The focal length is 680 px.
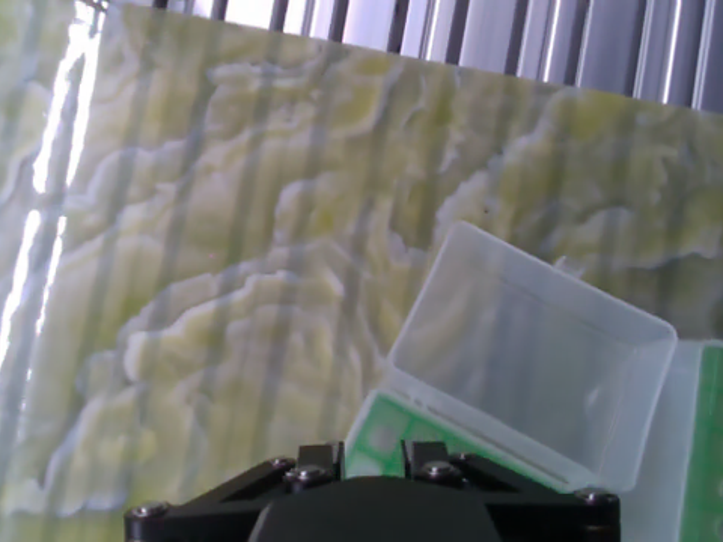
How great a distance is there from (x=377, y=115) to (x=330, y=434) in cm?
21.0

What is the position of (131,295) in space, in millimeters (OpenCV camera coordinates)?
(-148, 16, 447)

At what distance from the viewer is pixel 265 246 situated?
1.464 feet

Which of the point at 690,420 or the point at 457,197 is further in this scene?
the point at 457,197

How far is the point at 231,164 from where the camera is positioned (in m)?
0.45

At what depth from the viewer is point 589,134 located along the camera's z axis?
0.44 meters

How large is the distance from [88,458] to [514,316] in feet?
0.94

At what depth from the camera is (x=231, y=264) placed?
1.464 feet

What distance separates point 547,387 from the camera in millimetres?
434

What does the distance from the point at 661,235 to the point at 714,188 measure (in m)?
0.05

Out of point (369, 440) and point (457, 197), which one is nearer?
point (369, 440)

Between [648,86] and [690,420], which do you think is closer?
[690,420]

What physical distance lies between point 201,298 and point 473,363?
0.18 metres

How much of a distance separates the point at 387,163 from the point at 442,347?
12.5 centimetres

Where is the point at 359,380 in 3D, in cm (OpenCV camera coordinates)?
(-0.1, 7.0, 43.9)

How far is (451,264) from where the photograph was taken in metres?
0.44

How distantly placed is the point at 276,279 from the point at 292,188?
60mm

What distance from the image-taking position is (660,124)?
443 millimetres

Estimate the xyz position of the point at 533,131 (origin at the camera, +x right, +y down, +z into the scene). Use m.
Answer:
(0.114, -0.092, 0.445)

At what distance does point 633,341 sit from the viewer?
0.42 meters

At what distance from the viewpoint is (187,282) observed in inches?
17.58
